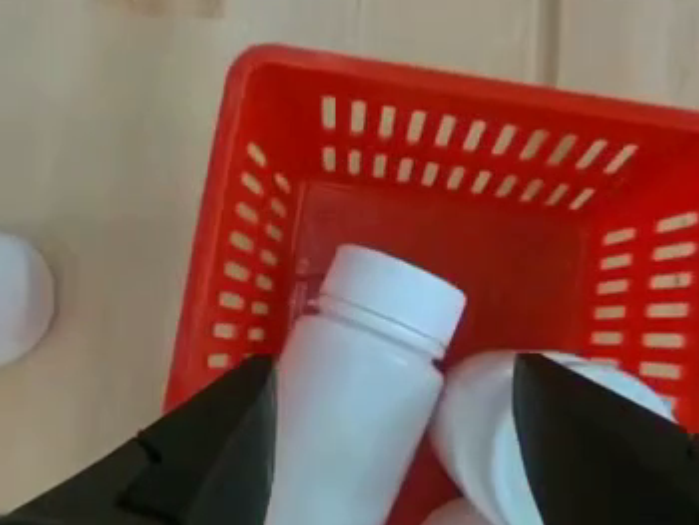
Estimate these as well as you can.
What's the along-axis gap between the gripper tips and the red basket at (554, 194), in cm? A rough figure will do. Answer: 8 cm.
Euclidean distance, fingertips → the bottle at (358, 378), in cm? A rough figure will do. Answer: 4 cm.
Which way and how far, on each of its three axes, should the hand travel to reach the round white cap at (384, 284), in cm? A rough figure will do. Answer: 0 cm to the left, 0 cm up, 4 cm forward.
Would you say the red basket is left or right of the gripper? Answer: Right.
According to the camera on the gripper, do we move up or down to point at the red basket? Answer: Up.
